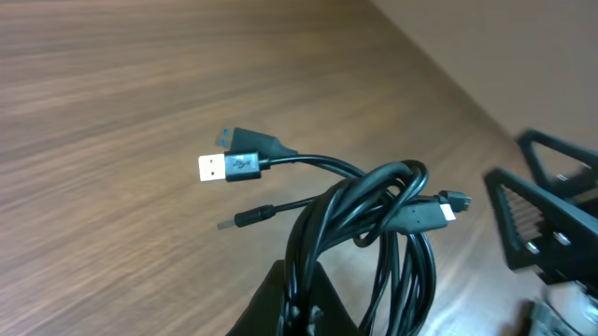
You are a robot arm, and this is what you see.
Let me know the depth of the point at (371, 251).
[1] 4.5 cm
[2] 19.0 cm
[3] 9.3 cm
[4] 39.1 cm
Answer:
4
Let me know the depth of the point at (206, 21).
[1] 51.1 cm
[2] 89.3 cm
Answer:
1
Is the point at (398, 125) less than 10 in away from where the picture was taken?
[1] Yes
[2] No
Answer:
2
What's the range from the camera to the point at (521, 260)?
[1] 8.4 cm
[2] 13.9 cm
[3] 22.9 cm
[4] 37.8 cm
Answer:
3
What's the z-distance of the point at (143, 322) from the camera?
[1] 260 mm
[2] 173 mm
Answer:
1
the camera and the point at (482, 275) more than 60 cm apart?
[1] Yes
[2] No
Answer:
2
